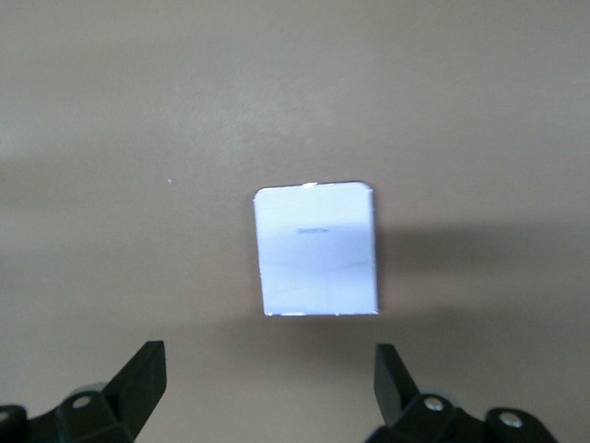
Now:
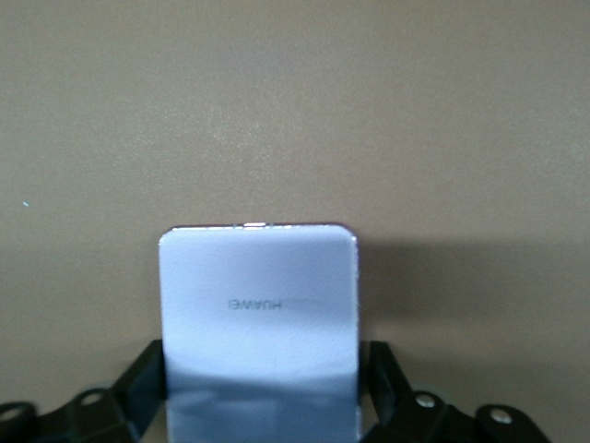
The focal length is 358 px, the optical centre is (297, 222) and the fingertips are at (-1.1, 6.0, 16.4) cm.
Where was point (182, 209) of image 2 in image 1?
[264, 178]
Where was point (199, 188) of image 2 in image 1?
[273, 164]
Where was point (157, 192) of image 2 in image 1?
[248, 168]
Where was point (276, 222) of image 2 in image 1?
[322, 182]
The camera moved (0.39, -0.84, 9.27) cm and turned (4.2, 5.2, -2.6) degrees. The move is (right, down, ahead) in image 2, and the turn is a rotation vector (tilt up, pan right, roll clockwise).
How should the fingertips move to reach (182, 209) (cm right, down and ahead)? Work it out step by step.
Same point in image 1: (264, 178)
Lens distortion: small
Without the rotation = (264, 178) rotated by (-4.2, -5.2, 2.6) degrees = (233, 202)
Parallax in x = 233 - 182 = 51 px
Pixels from centre = 233 - 297 = -64 px
Depth = (focal length · move right - pixels from centre · move ahead) / parallax = (358 · 0.39 - (-64) · 9.27) / 51 = (139.62 - (-593.28)) / 51 = 732.9 / 51 = 14.4 cm
Right of the camera = (x - centre x) · depth / focal length = (182 - 297) · 14.4 / 358 = -4.6 cm
Down from the camera = (y - centre y) · depth / focal length = (209 - 222) · 14.4 / 358 = -0.5 cm
From the fingertips = (right, down, depth) - fingertips = (-4.6, -0.5, 14.4) - (-1.1, 6.0, 16.4) = (-3.5, -6.5, -2.0) cm
If I closed now, would that point be between the fingertips? no
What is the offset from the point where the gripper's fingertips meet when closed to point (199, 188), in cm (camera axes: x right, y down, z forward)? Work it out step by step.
Same point in image 1: (273, 164)
Lens distortion: small
Without the rotation = (273, 164) rotated by (-4.2, -5.2, 2.6) degrees = (243, 188)
Parallax in x = 243 - 199 = 44 px
Pixels from centre = 243 - 297 = -54 px
Depth = (focal length · move right - pixels from centre · move ahead) / parallax = (358 · 0.39 - (-54) · 9.27) / 44 = (139.62 - (-500.58)) / 44 = 640.2 / 44 = 14.6 cm
Right of the camera = (x - centre x) · depth / focal length = (199 - 297) · 14.6 / 358 = -4.0 cm
Down from the camera = (y - centre y) · depth / focal length = (188 - 222) · 14.6 / 358 = -1.4 cm
From the fingertips = (right, down, depth) - fingertips = (-4.0, -1.4, 14.6) - (-1.1, 6.0, 16.4) = (-2.9, -7.4, -1.8) cm
If I closed now, would that point be between the fingertips? no
